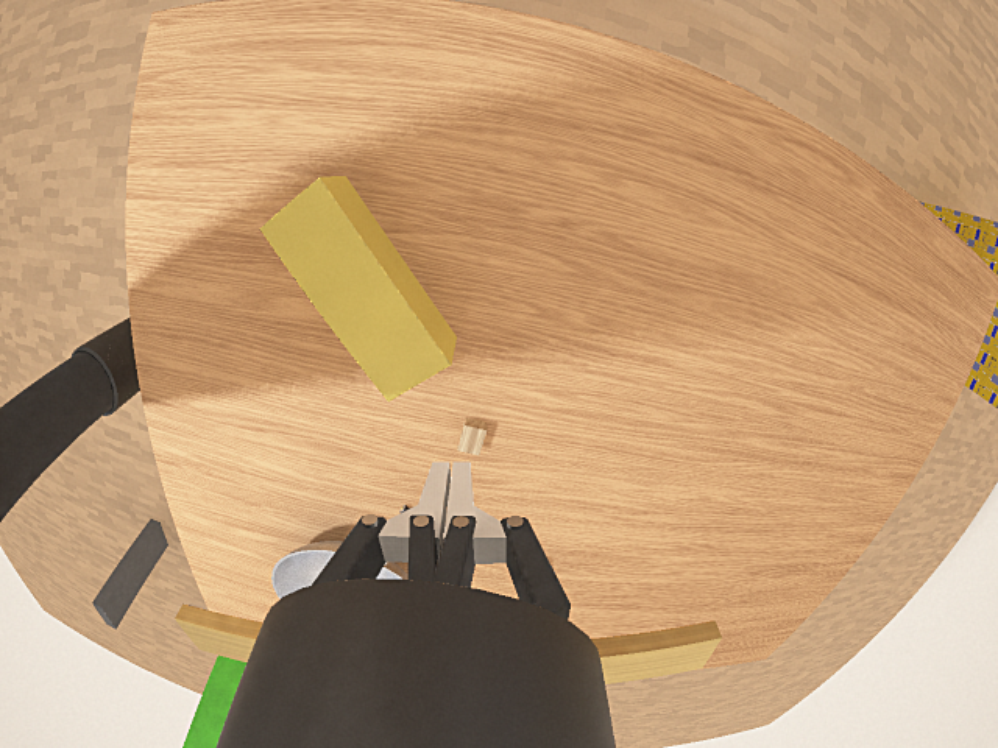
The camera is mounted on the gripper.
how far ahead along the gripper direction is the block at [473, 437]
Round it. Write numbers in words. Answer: eight inches
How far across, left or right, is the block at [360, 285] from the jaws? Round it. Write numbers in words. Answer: three inches left
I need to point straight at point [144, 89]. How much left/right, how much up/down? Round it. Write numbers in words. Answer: twelve inches left / nine inches up
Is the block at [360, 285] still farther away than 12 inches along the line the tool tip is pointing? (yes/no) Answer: no
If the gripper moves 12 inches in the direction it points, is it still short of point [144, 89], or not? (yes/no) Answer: no
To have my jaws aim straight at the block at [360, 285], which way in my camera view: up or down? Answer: up
